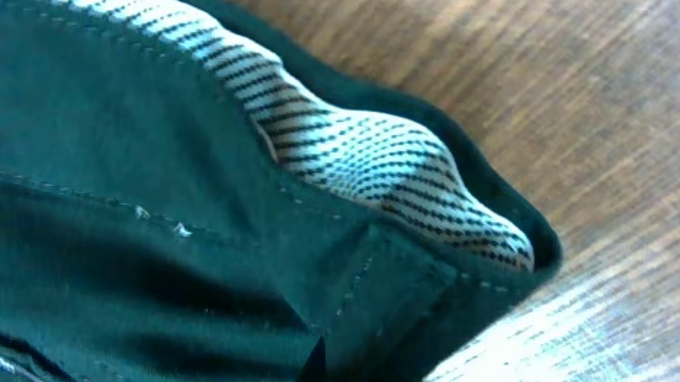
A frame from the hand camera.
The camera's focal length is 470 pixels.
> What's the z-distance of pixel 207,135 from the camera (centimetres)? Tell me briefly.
The z-distance from the camera to pixel 207,135 is 8.4 centimetres.
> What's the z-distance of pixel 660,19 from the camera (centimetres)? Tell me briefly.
The z-distance from the camera to pixel 660,19 is 6.0 centimetres.
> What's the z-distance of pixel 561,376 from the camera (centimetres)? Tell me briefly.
The z-distance from the camera to pixel 561,376 is 8.7 centimetres.
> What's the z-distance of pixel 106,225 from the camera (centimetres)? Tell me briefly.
The z-distance from the camera to pixel 106,225 is 9.8 centimetres.
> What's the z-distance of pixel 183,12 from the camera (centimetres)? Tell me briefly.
The z-distance from the camera to pixel 183,12 is 7.9 centimetres.
